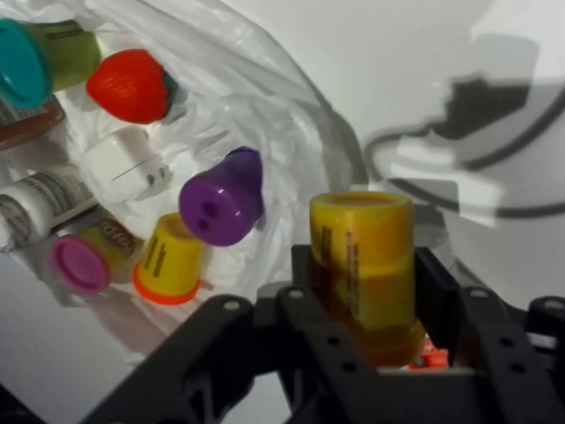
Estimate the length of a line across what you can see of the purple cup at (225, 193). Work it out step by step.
Actual size ≈ 4.1 cm
Endpoints: (209, 169), (249, 230)
Size in pixels = √((249 − 209)² + (230 − 169)²) = 73 px
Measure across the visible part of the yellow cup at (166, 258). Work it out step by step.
Actual size ≈ 4.4 cm
Endpoints: (147, 248), (199, 275)
Size in pixels = √((199 − 147)² + (275 − 248)²) = 59 px
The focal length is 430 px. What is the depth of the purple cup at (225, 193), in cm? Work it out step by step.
Distance from the camera = focal length × actual size / size in pixels = 430 × 4.1 / 73 = 24.2 cm
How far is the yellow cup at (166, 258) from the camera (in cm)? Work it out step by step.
Distance from the camera = focal length × actual size / size in pixels = 430 × 4.4 / 59 = 32.1 cm
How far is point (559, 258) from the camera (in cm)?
23.3
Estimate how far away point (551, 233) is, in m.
0.229
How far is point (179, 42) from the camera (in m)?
0.227
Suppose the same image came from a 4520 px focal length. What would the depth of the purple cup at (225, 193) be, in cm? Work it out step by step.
Distance from the camera = focal length × actual size / size in pixels = 4520 × 4.1 / 73 = 253.9 cm
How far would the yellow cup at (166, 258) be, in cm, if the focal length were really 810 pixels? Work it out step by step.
Distance from the camera = focal length × actual size / size in pixels = 810 × 4.4 / 59 = 60.4 cm
